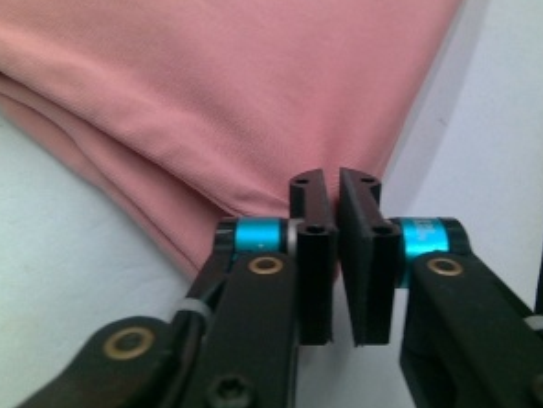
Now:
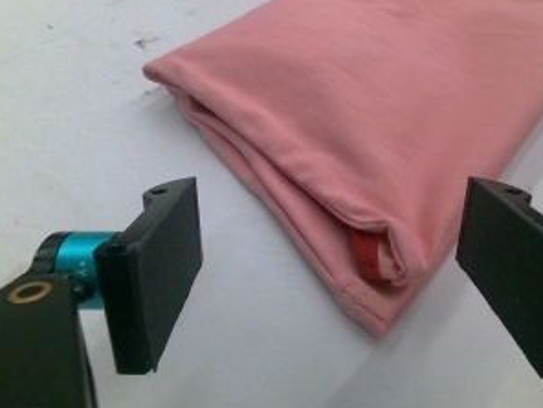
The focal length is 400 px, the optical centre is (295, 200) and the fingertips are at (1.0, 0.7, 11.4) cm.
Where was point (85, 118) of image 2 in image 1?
out of view
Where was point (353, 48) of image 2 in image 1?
out of view
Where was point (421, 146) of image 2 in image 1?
[312, 87]
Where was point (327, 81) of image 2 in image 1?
[175, 10]
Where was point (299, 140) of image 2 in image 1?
[145, 97]
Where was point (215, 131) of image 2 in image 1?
[13, 100]
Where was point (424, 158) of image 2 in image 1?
[319, 104]
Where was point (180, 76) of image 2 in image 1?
out of view
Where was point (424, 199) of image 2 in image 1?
[325, 161]
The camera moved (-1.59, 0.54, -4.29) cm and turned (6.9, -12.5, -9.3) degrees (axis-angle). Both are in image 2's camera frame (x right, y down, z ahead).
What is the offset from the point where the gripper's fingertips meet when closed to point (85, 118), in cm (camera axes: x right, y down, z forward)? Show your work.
Same point in image 1: out of view, so can't triangulate
Depth ≈ 19.5 cm
Right of the camera ≈ -10.4 cm
Down from the camera ≈ -4.0 cm
From the fingertips = (right, down, depth) - fingertips = (-10.4, -4.0, 19.5) - (1.0, 0.7, 11.4) = (-11.4, -4.7, 8.1) cm
If I closed now, would that point be between the fingertips? no
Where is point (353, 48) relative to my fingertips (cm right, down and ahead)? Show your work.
Same point in image 1: out of view, so can't triangulate
Depth ≈ 21.7 cm
Right of the camera = (x - centre x) × depth / focal length = (353 - 295) × 21.7 / 400 = 3.1 cm
Down from the camera = (y - centre y) × depth / focal length = (48 - 200) × 21.7 / 400 = -8.2 cm
From the fingertips = (right, down, depth) - fingertips = (3.1, -8.2, 21.7) - (1.0, 0.7, 11.4) = (2.1, -8.9, 10.3) cm
If I closed now, would that point be between the fingertips? no
